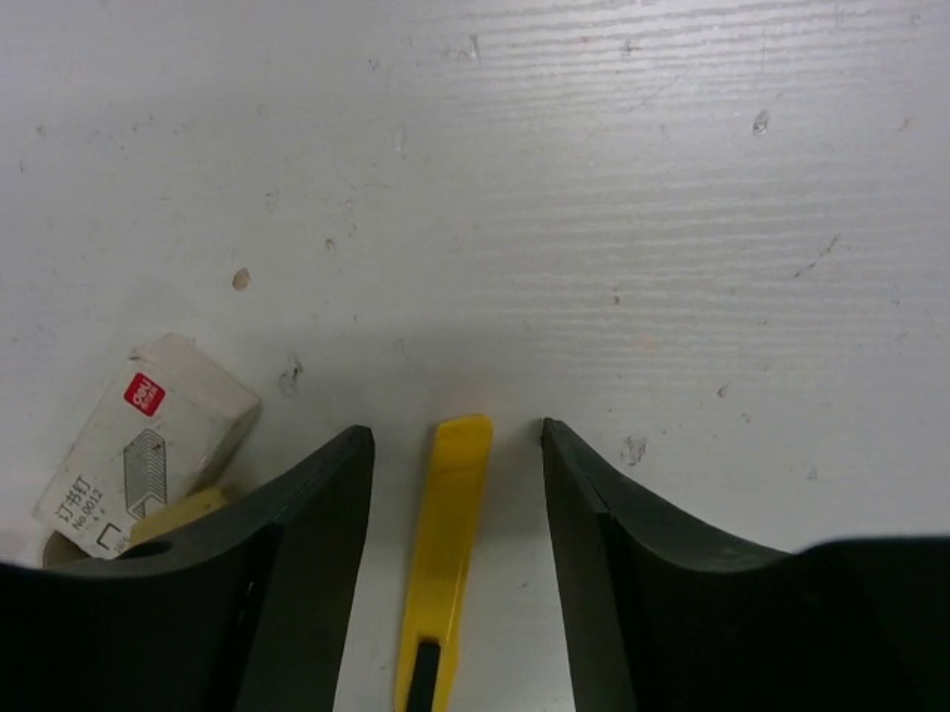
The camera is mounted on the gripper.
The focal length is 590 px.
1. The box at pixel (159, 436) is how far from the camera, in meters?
0.138 meters
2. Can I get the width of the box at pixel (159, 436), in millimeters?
30 millimeters
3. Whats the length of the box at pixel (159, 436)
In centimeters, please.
5.7 centimeters
